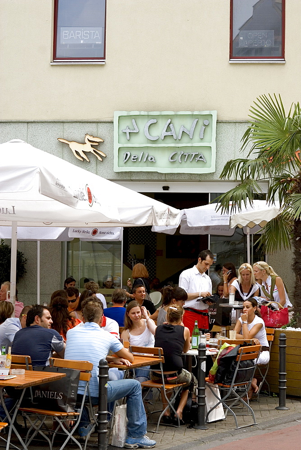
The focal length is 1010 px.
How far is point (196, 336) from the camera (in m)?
13.091
